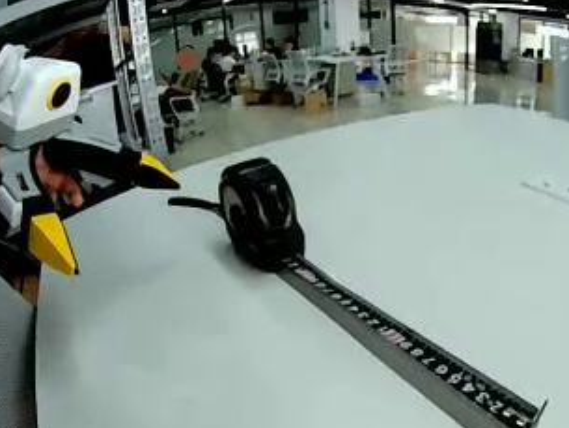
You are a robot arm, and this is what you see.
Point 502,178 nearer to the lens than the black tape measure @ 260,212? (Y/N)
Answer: N
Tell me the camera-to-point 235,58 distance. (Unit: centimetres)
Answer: 581.5 centimetres
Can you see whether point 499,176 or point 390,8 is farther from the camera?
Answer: Point 390,8
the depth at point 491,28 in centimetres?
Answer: 481.6 centimetres
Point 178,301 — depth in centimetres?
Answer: 32.0 centimetres
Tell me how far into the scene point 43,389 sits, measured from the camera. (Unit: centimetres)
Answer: 24.3 centimetres
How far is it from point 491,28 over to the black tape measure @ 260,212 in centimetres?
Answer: 605.8 centimetres
